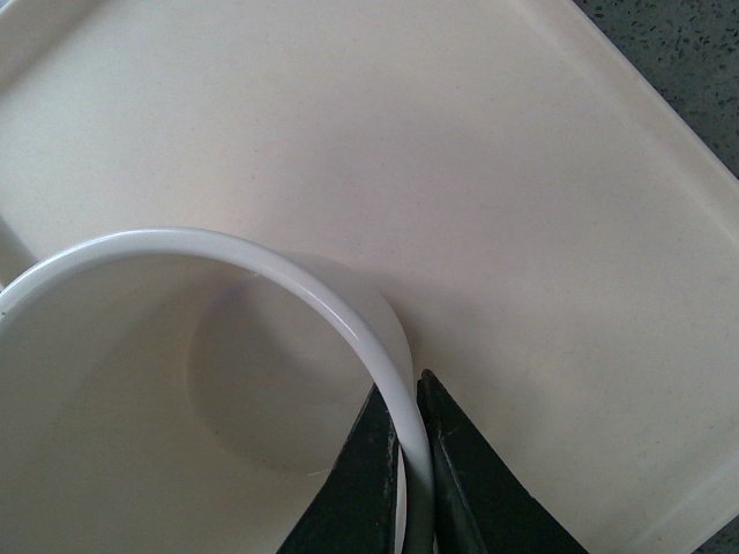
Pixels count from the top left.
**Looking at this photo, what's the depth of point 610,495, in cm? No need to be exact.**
17 centimetres

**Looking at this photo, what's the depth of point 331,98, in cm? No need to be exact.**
17 centimetres

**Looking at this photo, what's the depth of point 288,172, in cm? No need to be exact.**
17 centimetres

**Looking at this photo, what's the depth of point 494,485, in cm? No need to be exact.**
7 centimetres

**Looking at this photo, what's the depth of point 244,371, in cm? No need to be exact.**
17 centimetres

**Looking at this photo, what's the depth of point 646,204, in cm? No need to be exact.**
17 centimetres

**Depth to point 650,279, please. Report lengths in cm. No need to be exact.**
17 centimetres

